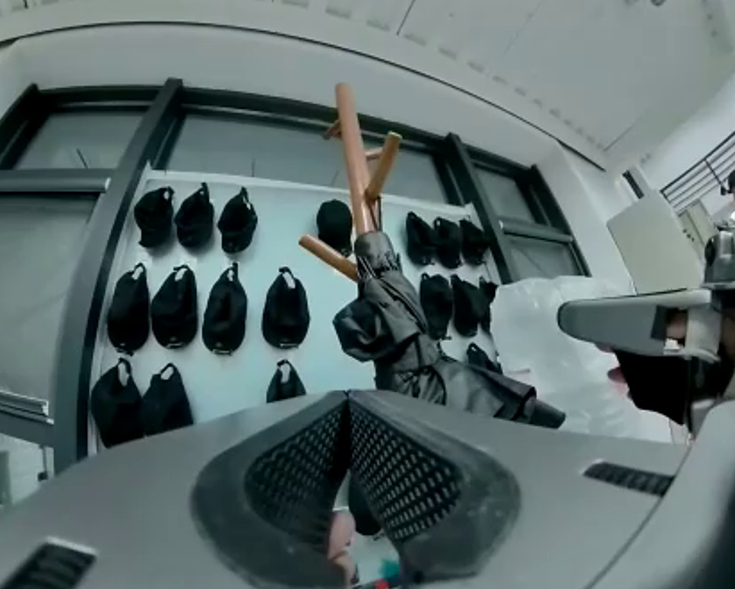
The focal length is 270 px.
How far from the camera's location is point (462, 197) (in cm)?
147.3

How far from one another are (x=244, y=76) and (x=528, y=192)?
7.110 ft

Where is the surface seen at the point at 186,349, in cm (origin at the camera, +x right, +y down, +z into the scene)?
(-53.2, 17.8, 71.1)

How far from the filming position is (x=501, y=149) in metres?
1.684

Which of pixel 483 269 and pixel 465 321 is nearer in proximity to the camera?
pixel 465 321

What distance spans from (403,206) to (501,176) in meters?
1.213

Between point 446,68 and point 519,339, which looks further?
point 446,68

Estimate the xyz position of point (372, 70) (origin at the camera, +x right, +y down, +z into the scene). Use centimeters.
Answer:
(3.8, -111.8, 108.1)

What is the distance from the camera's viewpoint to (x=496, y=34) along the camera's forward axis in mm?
1108

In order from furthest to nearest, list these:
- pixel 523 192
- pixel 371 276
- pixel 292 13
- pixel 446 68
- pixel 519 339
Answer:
pixel 523 192, pixel 446 68, pixel 292 13, pixel 519 339, pixel 371 276

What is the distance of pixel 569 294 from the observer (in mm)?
463

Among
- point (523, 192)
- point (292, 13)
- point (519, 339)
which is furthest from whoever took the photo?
point (523, 192)

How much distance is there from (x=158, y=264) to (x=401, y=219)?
99.9cm

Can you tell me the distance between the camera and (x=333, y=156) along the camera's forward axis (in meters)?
1.295

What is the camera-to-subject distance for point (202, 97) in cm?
100.6

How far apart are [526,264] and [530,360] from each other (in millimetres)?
1123

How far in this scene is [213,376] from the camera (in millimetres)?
720

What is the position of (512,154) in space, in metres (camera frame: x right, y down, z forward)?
(1.117, -1.028, 1.745)

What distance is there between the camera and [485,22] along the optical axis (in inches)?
40.78

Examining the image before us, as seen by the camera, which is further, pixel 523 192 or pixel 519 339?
pixel 523 192

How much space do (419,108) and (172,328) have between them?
1.603m

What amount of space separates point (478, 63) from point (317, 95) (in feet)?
3.579

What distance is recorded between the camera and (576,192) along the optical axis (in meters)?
1.619
